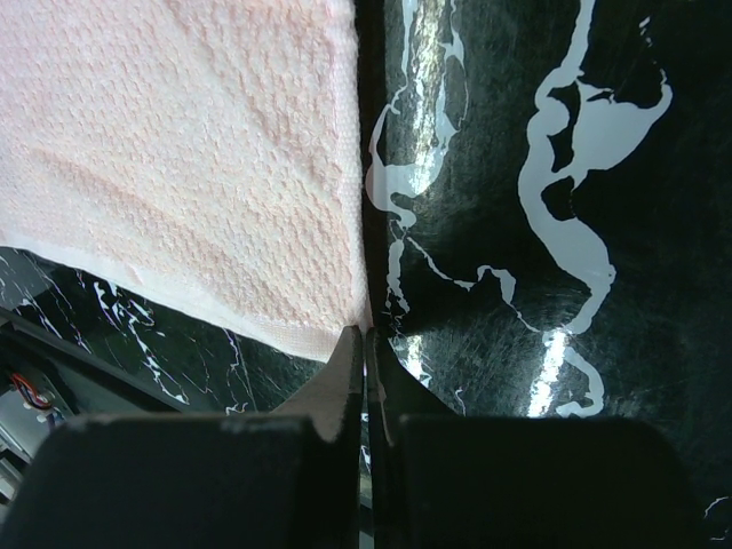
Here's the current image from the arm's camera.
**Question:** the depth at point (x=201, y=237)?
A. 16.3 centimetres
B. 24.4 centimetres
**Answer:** A

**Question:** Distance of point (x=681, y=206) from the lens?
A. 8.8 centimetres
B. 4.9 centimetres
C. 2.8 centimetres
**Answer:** A

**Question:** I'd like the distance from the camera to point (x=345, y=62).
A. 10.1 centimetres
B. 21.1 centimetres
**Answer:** A

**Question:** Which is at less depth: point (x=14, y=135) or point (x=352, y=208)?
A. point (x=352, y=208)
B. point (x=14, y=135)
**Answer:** A

